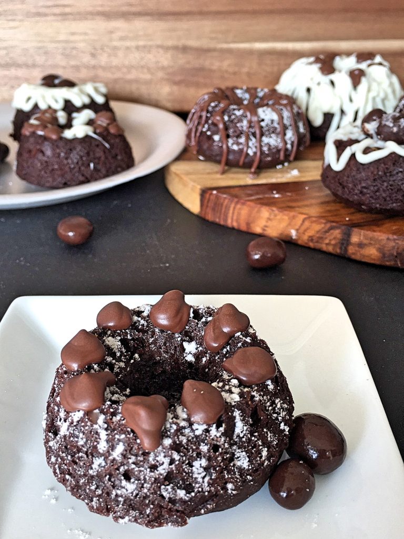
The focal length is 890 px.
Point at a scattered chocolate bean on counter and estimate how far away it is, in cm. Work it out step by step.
Pixel: (265, 252)
Endpoints: (246, 254), (285, 250)
Apparent size = √((285 − 246)² + (254 − 250)²) = 39 px
Physical size ≈ 1.9 cm
Distance from the camera = focal length × physical size / apparent size = 890 × 1.9 / 39 = 43.4 cm
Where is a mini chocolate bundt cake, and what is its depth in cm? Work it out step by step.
Pixel: (167, 413)
Endpoints: (46, 446), (283, 379)
Apparent size = √((283 − 46)² + (446 − 379)²) = 246 px
Physical size ≈ 8.4 cm
Distance from the camera = focal length × physical size / apparent size = 890 × 8.4 / 246 = 30.4 cm
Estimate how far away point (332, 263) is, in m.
0.435
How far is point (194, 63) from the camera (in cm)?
57.8
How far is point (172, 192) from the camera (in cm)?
49.8
